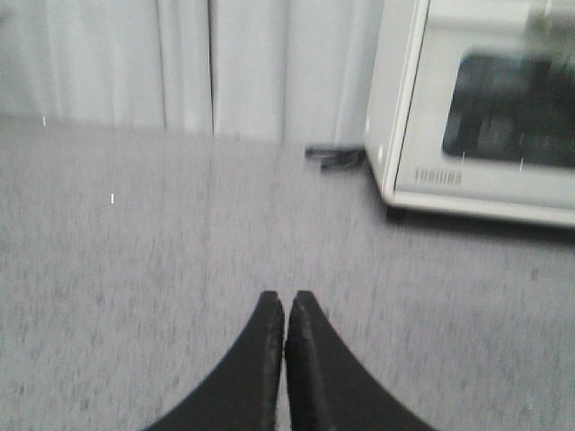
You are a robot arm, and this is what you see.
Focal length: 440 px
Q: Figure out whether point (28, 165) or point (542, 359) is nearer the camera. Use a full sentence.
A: Weighing point (542, 359) against point (28, 165) for camera distance, the nearer is point (542, 359).
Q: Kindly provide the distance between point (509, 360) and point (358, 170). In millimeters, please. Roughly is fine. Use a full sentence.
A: The straight-line distance between point (509, 360) and point (358, 170) is 337 mm.
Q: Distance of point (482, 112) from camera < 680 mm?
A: Yes
